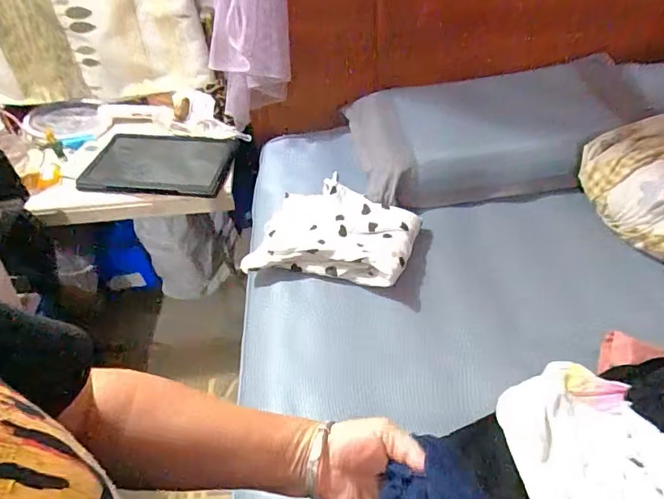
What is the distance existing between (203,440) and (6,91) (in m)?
1.27

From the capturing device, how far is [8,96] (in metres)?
1.24

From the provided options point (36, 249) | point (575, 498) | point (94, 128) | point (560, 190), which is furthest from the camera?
point (94, 128)

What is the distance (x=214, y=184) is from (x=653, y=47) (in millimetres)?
1164

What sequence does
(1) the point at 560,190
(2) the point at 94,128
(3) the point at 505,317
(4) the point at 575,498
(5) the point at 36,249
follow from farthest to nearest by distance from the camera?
(2) the point at 94,128 > (5) the point at 36,249 > (1) the point at 560,190 > (3) the point at 505,317 > (4) the point at 575,498

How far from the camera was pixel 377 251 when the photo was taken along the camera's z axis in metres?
0.87

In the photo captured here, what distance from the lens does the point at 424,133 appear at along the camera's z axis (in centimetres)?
116.6

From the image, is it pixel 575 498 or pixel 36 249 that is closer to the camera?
pixel 575 498

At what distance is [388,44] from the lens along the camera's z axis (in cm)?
115.6

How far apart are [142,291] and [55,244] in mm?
322

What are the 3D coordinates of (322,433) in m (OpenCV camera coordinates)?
(-0.007, 0.148, 0.388)

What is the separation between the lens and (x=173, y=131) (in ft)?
4.07

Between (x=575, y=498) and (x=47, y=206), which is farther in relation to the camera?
(x=47, y=206)

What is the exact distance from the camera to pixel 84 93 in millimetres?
1277

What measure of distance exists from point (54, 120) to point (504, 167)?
3.793 feet

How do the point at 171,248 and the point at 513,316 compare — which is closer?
the point at 513,316

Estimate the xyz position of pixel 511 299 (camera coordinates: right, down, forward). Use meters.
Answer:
(0.339, 0.093, 0.903)

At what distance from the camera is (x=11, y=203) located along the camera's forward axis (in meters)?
1.03

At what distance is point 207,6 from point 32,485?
125.2 centimetres

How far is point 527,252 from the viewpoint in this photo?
3.176 ft

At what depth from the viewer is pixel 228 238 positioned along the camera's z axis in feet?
4.73

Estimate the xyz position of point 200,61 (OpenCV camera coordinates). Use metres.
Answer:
(-0.353, -0.503, 1.262)

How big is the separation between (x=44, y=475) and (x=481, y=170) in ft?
3.29
